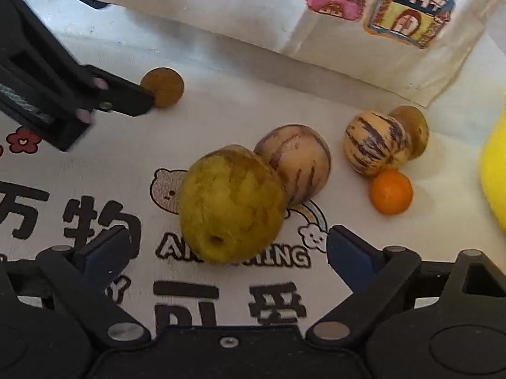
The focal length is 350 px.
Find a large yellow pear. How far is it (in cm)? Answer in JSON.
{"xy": [231, 207], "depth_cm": 14.1}
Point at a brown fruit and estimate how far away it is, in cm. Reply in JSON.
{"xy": [163, 82], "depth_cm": 22.7}
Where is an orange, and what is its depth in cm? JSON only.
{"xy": [390, 192], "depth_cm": 22.9}
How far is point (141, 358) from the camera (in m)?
0.05
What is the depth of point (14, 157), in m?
0.17
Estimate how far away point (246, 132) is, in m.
0.25
